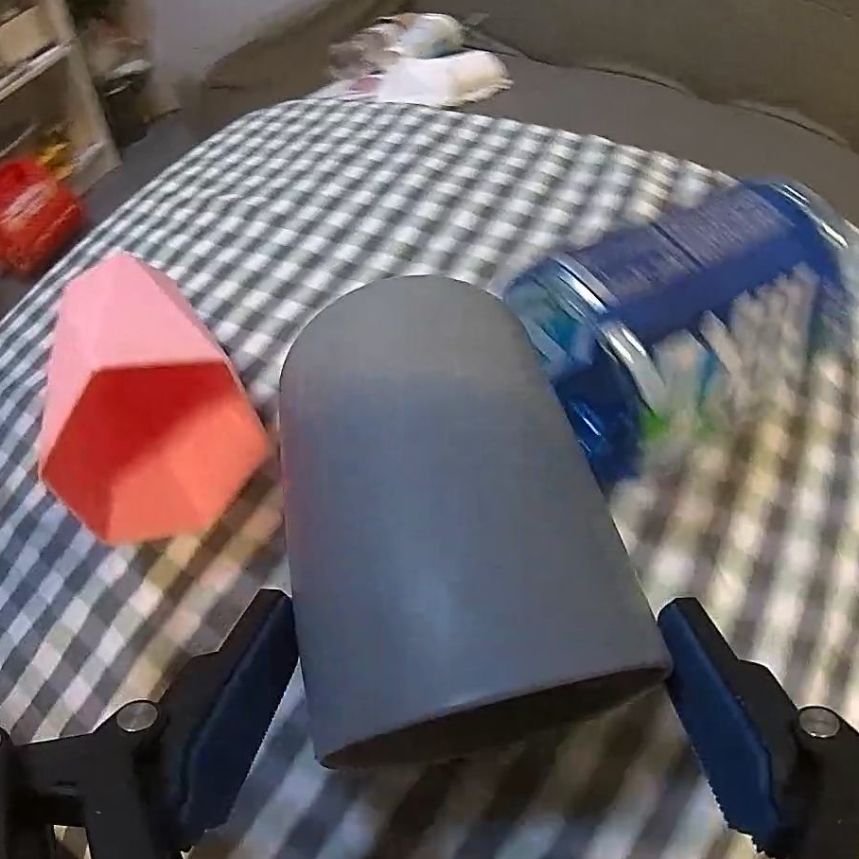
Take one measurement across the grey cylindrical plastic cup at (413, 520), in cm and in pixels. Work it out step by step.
Real span ≈ 5.6 cm
Endpoints: (289, 560), (587, 466)
Span in the image = √((587 − 289)² + (560 − 466)²) = 312 px
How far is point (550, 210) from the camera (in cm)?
25.0
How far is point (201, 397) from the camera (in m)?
0.15
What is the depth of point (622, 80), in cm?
80.3
